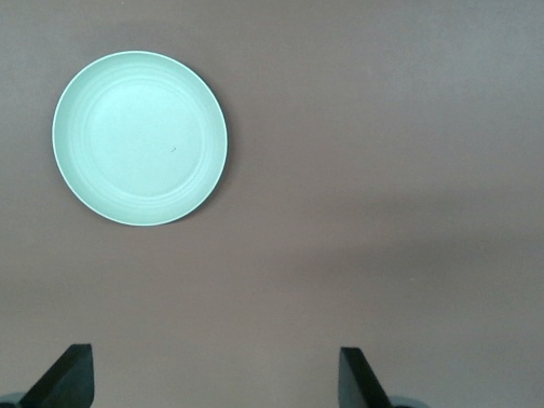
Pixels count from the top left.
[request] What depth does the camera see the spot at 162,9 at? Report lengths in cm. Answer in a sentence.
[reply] The spot at 162,9 sits 53.0 cm from the camera.
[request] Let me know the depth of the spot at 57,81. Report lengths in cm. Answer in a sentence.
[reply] The spot at 57,81 has a depth from the camera of 53.5 cm.
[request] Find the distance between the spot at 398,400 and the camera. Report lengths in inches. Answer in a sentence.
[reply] From where the picture was taken, the spot at 398,400 is about 27.0 in away.
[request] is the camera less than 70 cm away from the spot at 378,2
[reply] Yes
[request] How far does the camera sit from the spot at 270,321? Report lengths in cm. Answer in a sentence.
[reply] The spot at 270,321 has a depth from the camera of 63.5 cm.
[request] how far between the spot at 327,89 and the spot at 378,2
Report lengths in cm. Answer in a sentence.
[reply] The spot at 327,89 and the spot at 378,2 sit about 12.7 cm from each other.
